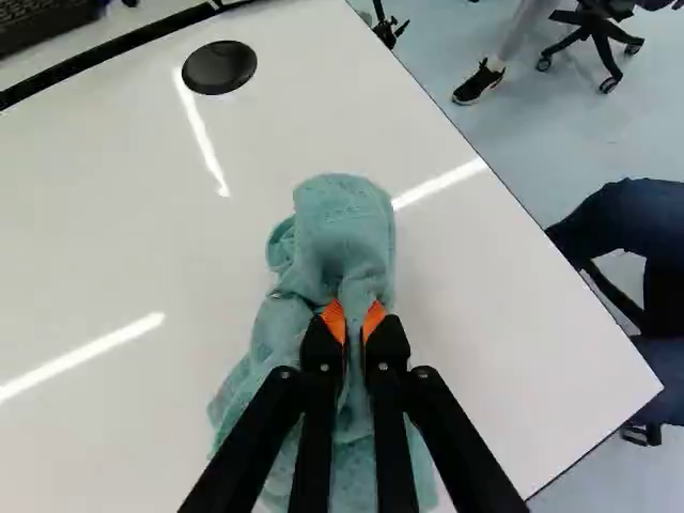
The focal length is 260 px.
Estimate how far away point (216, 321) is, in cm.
21.1
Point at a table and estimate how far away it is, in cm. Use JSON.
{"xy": [119, 234], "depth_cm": 23.6}
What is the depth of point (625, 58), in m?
1.363
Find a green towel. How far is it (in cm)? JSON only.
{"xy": [342, 220], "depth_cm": 15.1}
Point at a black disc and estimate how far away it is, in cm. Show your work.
Location: (218, 67)
Opposite edges: (182, 67), (255, 67)
Size in the image = 255 − 182 = 73 px
Physical size ≈ 9.0 cm
Depth = focal length × physical size ÷ size in the image = 260 × 9.0 ÷ 73 = 32.1 cm
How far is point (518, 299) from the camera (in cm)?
21.5
